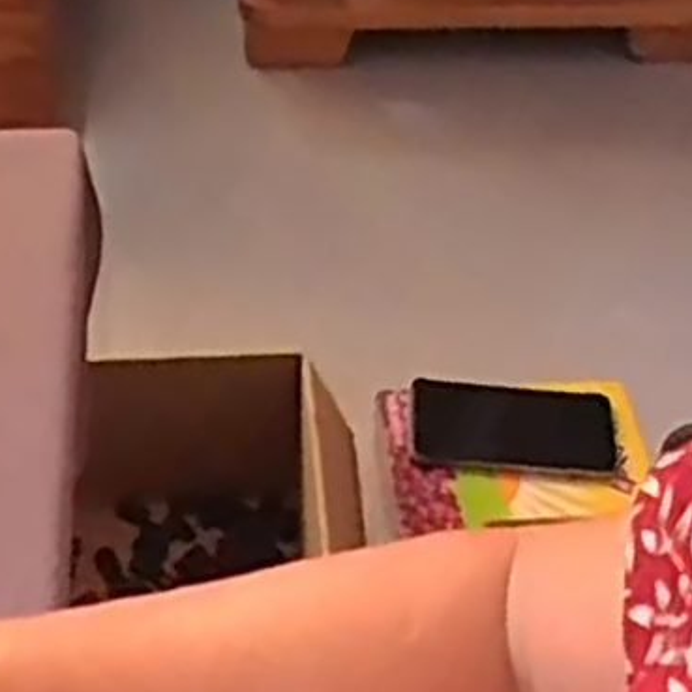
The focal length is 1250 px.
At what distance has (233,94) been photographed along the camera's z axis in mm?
1624

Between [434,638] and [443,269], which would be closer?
[434,638]

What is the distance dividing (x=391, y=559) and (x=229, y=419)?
2.003 ft

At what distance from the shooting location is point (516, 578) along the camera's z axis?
1.307ft

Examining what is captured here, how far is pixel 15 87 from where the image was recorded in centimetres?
139.5

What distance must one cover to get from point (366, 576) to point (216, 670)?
53 millimetres

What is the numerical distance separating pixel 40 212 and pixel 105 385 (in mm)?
431

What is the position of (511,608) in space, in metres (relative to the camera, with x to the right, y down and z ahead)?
(0.050, 0.079, 0.393)

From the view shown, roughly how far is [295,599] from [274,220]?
142.8cm

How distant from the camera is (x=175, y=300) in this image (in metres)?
1.910

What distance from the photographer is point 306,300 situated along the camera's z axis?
6.235ft

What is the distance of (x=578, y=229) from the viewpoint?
1.758m

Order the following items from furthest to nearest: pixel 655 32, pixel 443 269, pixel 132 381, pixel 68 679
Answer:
pixel 443 269 → pixel 655 32 → pixel 132 381 → pixel 68 679

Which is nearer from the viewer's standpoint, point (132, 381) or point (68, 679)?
point (68, 679)

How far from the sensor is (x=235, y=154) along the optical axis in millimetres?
1709

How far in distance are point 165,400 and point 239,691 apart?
24.73 inches

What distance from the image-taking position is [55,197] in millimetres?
563

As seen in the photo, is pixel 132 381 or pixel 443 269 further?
pixel 443 269

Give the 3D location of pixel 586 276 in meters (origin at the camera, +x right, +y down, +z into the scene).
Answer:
(0.347, -0.102, 1.817)

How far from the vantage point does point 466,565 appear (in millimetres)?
403

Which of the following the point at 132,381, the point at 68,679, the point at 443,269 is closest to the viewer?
the point at 68,679

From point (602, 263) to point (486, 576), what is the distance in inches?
57.06

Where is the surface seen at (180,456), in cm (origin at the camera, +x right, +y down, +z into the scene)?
(-13.5, 8.9, 104.3)
